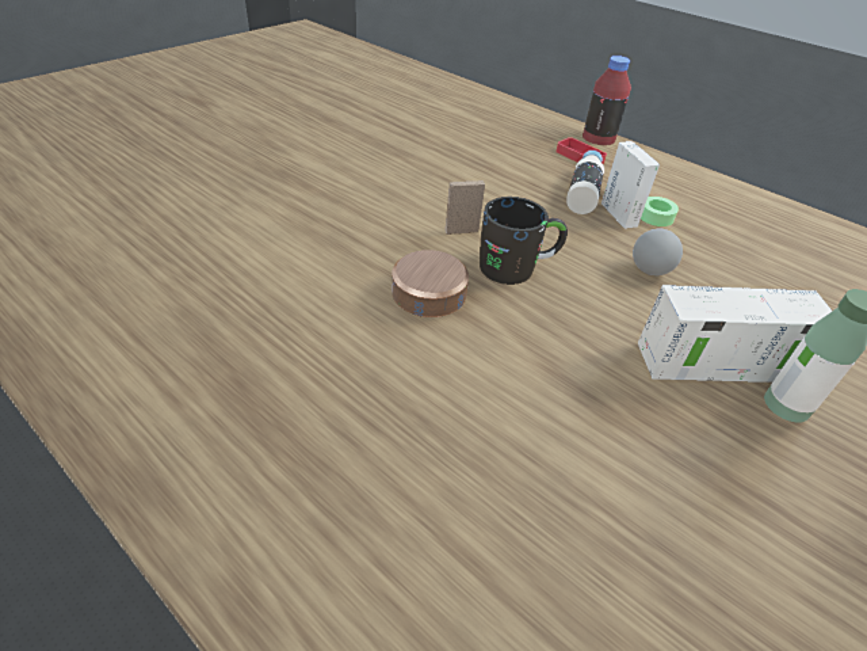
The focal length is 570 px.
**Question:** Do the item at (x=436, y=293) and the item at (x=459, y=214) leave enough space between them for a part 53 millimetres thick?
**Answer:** yes

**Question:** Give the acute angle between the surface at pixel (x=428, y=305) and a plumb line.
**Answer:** approx. 0 degrees

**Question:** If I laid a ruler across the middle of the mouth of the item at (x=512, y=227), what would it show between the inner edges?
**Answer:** approx. 66 millimetres

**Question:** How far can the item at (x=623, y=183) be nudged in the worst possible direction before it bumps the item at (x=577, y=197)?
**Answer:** approx. 6 millimetres

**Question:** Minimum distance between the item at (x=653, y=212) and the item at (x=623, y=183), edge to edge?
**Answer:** approx. 17 millimetres

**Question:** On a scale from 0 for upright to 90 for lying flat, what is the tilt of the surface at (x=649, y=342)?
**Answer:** approx. 0 degrees

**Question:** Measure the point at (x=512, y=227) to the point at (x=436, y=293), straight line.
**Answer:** approx. 159 millimetres

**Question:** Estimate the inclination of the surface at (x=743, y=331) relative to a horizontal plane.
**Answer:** approx. 90 degrees

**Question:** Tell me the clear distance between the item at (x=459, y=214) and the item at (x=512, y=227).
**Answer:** approx. 44 millimetres

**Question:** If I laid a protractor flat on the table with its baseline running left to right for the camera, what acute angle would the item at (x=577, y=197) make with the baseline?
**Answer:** approx. 72 degrees

